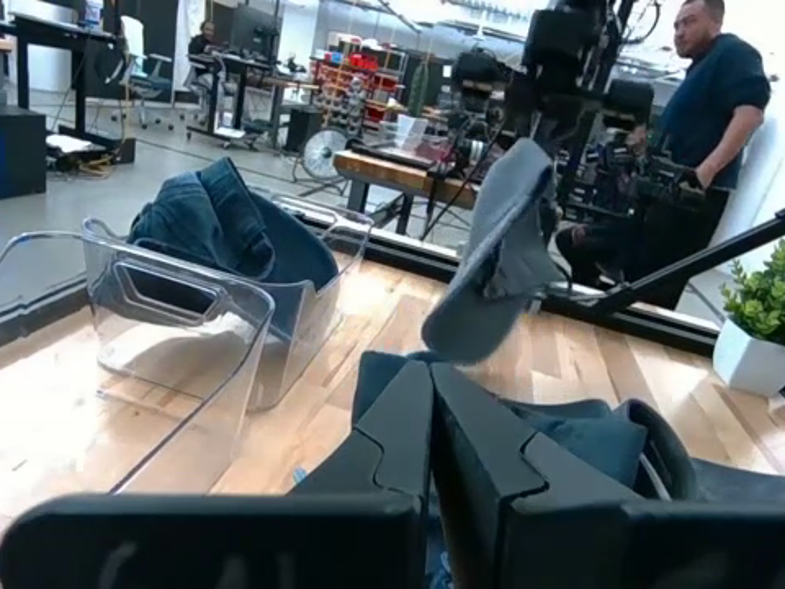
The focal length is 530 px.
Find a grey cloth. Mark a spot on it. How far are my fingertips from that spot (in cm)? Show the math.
Where the fingertips would meet: pixel (436, 391), depth ≈ 11.0 cm
Grey cloth: pixel (506, 270), depth ≈ 42.4 cm
Ahead = object depth - fingertip depth = 42.4 - 11.0 = 31.4 cm
Right of the fingertips ≈ 8.5 cm
Down from the fingertips ≈ -4.1 cm
Distance = sqrt(ahead^2 + right^2 + down^2) = sqrt(31.4^2 + 8.5^2 + (-4.1)^2) = 32.8 cm
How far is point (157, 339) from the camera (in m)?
0.444
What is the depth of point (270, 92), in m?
4.395
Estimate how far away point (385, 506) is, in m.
0.035
